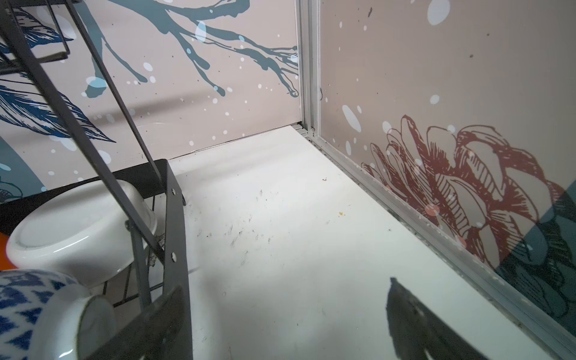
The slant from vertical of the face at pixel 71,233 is 85°.
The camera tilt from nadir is 52°.
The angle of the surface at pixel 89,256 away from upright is 9°.
